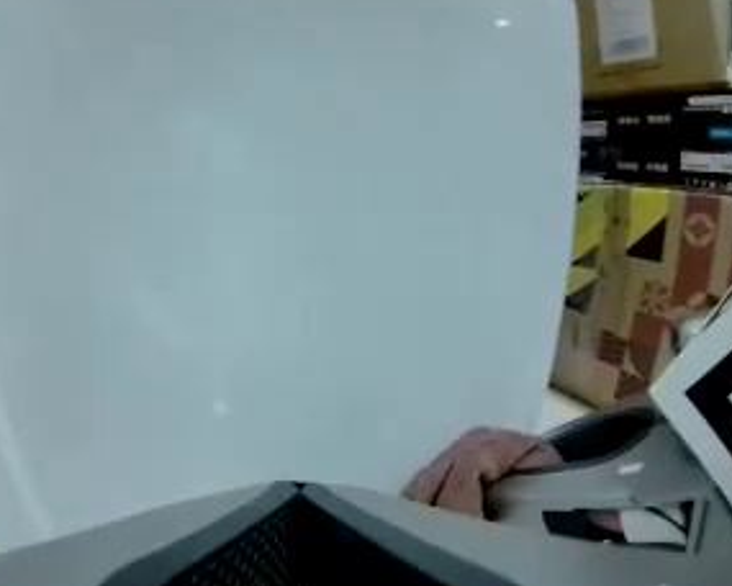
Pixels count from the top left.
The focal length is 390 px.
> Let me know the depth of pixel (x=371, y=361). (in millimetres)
approx. 158 millimetres
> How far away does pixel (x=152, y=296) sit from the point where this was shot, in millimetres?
approx. 106 millimetres
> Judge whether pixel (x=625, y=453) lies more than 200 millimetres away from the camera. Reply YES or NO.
NO
